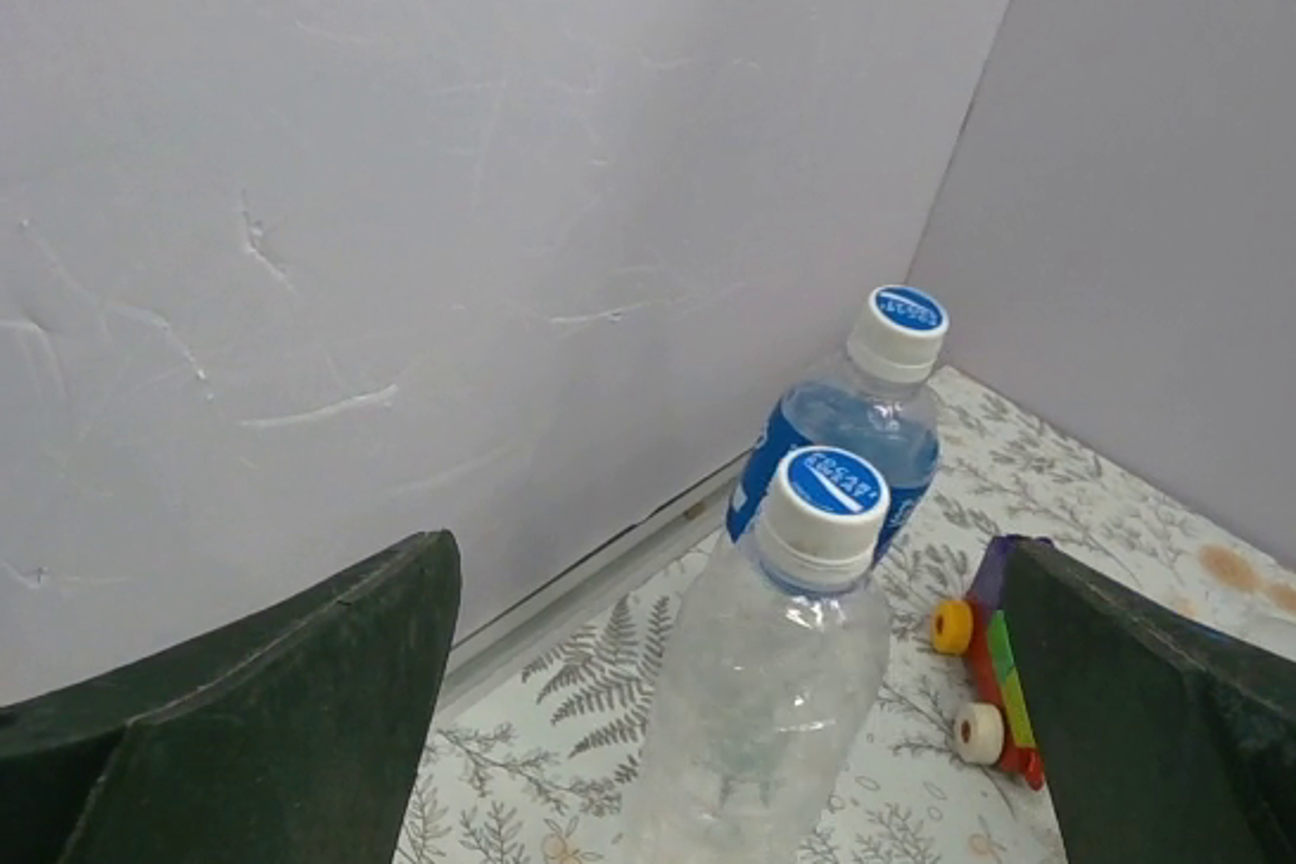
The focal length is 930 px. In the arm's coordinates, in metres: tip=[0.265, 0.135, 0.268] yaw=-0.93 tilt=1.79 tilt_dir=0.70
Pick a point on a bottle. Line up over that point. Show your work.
Bottle: pixel (777, 646)
Going straight down, the gripper lands: below the picture
Error right in the picture: about 0.039 m
Error up in the picture: about 0.079 m
Picture right, in the arm's axes = (cos(yaw), sin(yaw)) = (cos(-0.93), sin(-0.93)) = (0.598, -0.802)
Picture up, in the arm's axes = (-sin(yaw), cos(yaw)) = (0.802, 0.598)
Move = error right * picture right + error up * picture up = 0.039 * (0.598, -0.802) + 0.079 * (0.802, 0.598) = (0.087, 0.016) m
New position = tip + move = (0.265, 0.135) + (0.087, 0.016) = (0.352, 0.151) m
Distance to move = sqrt(0.087^2 + 0.016^2) = 0.088 m
Lined up before moving (within 0.02 m)? 0.088 >= 0.02, so no
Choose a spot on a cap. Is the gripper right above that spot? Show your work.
Cap: pixel (898, 331)
Going straight down, the gripper lands: below the picture
Error right in the picture: about 0.064 m
Error up in the picture: about 0.164 m
Picture right, in the arm's axes = (cos(yaw), sin(yaw)) = (cos(-0.93), sin(-0.93)) = (0.598, -0.802)
Picture up, in the arm's axes = (-sin(yaw), cos(yaw)) = (0.802, 0.598)
Move = error right * picture right + error up * picture up = 0.064 * (0.598, -0.802) + 0.164 * (0.802, 0.598) = (0.170, 0.047) m
New position = tip + move = (0.265, 0.135) + (0.170, 0.047) = (0.435, 0.182) m
Distance to move = sqrt(0.170^2 + 0.047^2) = 0.176 m
Lined up (within 0.02 m)? 0.176 >= 0.02, so no
